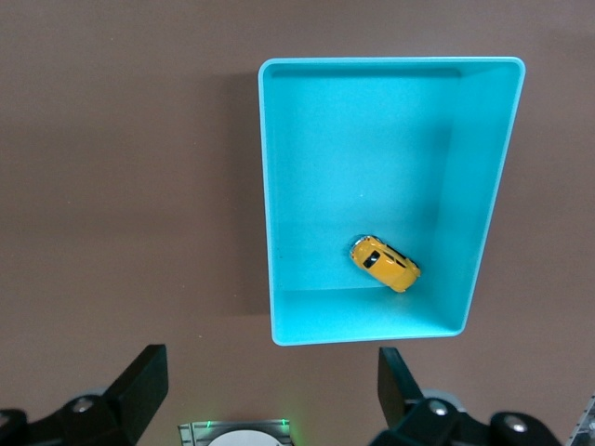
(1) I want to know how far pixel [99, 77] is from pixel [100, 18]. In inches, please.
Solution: 2.3 inches
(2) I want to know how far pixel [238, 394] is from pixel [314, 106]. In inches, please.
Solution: 18.7 inches
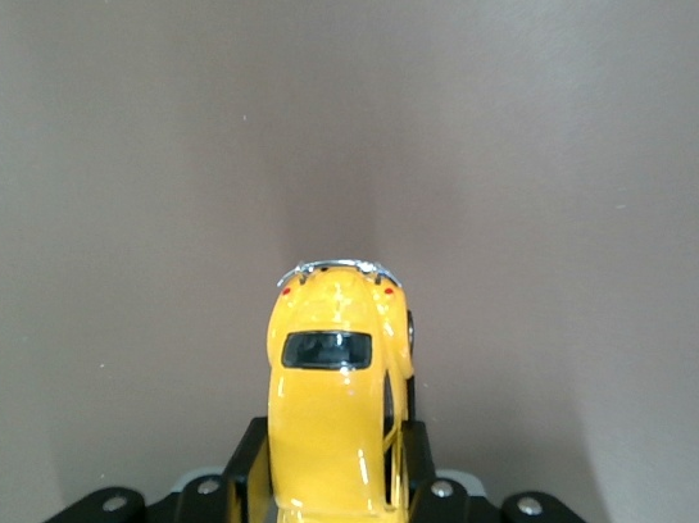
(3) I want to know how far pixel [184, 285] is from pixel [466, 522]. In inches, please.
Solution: 9.2 inches
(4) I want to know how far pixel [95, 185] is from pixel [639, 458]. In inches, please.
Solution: 13.4 inches
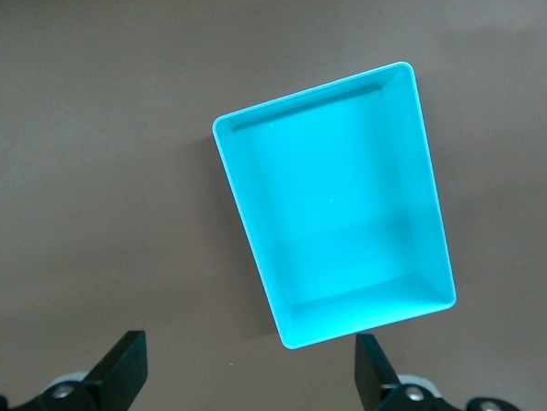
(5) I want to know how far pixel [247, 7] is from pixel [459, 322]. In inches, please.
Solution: 23.0 inches
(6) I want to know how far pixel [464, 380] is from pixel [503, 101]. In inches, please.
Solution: 18.1 inches
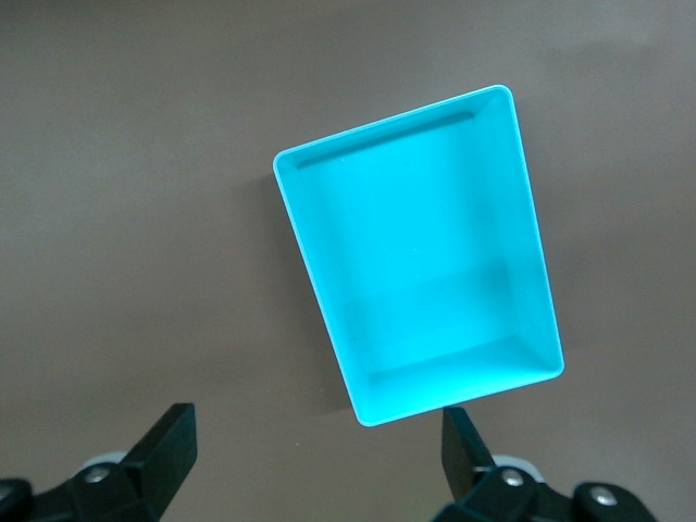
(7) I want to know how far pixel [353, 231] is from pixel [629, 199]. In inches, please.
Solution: 13.7 inches
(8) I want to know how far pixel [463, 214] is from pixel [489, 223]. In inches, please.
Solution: 1.4 inches
